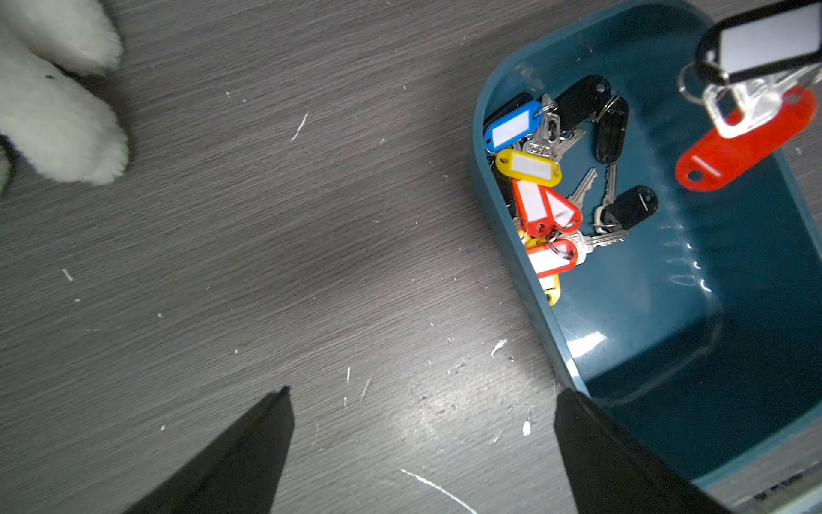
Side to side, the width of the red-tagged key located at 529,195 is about 23 millimeters.
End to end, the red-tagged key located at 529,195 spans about 40 millimeters.
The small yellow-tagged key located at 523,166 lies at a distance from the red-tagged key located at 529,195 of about 20 millimeters.
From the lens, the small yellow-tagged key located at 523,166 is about 205 millimeters away.
